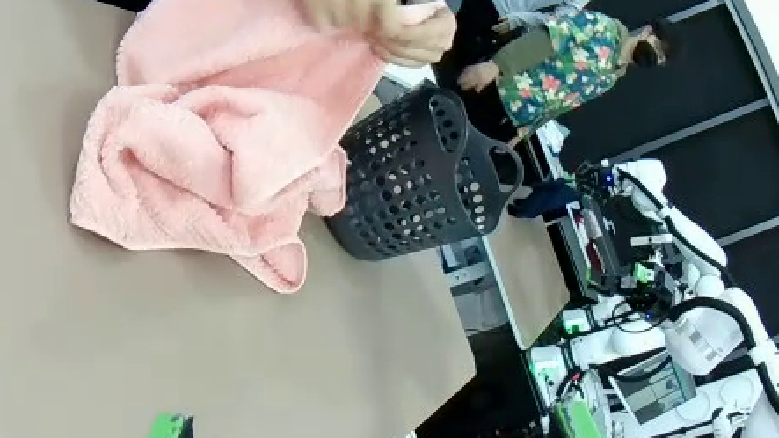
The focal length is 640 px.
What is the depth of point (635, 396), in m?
2.868
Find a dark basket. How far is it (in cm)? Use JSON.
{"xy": [424, 189], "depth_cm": 81.2}
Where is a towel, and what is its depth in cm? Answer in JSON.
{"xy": [210, 150], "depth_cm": 59.2}
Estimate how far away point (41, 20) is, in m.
0.527
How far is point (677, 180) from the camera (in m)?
4.511
